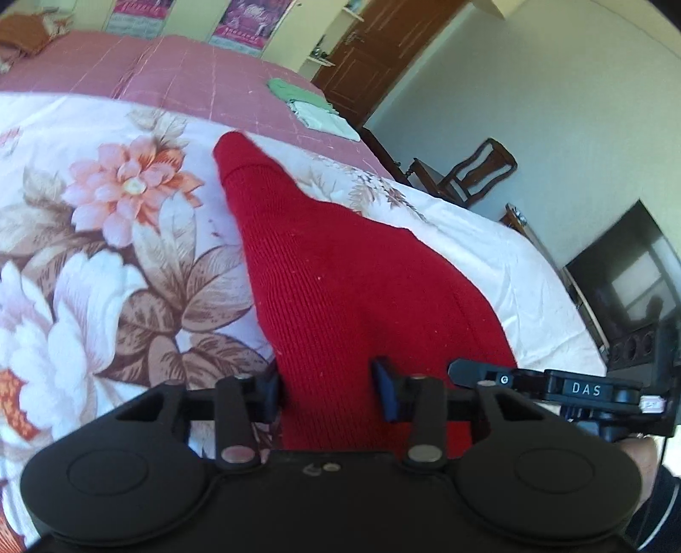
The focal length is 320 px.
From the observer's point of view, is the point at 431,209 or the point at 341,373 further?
the point at 431,209

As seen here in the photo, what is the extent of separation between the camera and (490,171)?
209.0 centimetres

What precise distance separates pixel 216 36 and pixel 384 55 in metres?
1.658

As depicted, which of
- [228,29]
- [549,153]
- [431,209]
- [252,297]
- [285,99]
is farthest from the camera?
[549,153]

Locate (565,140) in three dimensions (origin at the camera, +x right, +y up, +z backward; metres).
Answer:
(1.608, 1.018, -1.578)

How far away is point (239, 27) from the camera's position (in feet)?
4.896

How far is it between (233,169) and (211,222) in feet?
0.126

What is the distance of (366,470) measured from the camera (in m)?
0.057

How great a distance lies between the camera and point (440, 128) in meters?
2.471

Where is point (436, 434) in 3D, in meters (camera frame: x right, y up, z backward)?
(0.024, -0.035, -0.066)

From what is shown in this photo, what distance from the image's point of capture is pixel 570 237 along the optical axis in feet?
5.300

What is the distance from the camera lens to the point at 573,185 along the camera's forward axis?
157.1 centimetres

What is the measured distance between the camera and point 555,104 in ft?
5.243

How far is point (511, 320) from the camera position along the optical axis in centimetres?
36.3

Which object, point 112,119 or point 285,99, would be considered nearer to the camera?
point 112,119

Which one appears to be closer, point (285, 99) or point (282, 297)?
point (282, 297)

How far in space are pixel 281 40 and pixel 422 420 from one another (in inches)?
95.17

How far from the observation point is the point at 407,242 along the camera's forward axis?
22.3cm

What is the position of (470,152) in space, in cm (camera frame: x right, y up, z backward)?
(110.9, 109.5, -224.7)

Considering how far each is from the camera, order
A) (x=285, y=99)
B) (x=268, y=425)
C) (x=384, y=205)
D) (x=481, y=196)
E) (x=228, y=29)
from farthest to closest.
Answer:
1. (x=481, y=196)
2. (x=228, y=29)
3. (x=285, y=99)
4. (x=384, y=205)
5. (x=268, y=425)

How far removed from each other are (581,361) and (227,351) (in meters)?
0.675

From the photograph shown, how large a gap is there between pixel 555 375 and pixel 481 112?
270.7 centimetres

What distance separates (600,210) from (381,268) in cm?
211.4
